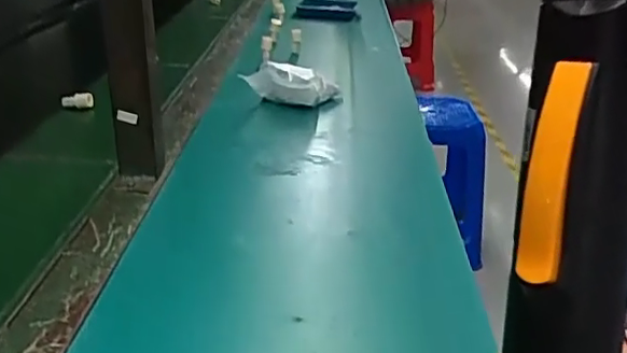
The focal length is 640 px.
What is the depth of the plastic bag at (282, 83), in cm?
93.0
